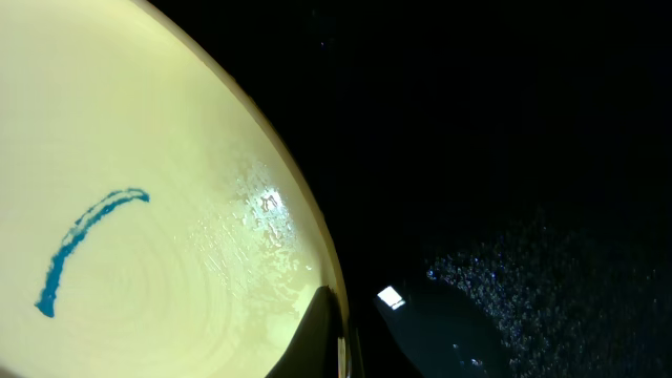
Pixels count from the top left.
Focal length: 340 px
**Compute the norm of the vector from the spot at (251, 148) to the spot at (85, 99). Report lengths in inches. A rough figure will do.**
That's roughly 2 in.

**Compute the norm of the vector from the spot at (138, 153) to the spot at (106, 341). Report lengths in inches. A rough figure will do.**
That's roughly 3 in.

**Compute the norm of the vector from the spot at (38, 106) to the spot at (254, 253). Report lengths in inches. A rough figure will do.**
That's roughly 3 in.

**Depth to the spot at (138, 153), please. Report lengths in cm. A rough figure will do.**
The depth is 10 cm.

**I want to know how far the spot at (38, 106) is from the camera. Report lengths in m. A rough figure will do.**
I'd say 0.10 m.

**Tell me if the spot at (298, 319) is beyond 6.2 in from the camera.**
No

